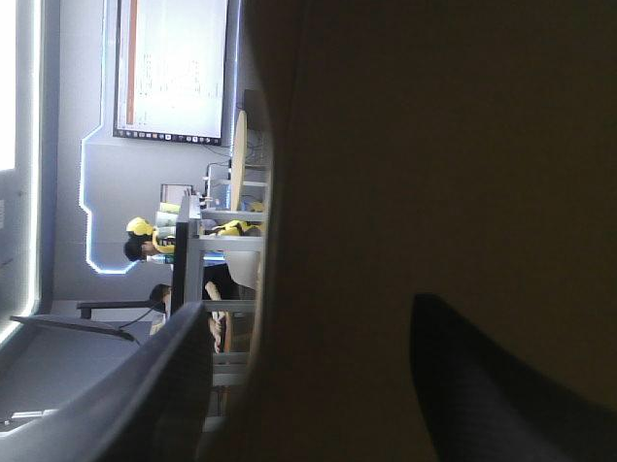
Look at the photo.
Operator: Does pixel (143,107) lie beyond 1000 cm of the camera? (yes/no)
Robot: no
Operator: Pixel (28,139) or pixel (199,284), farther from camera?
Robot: pixel (28,139)
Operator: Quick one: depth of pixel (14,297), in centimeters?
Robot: 523 cm
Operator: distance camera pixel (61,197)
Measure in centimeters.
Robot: 613 cm
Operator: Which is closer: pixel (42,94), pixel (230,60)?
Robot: pixel (42,94)
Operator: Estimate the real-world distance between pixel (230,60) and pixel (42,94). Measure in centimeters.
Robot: 244 cm
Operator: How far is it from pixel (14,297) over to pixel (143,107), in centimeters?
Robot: 286 cm
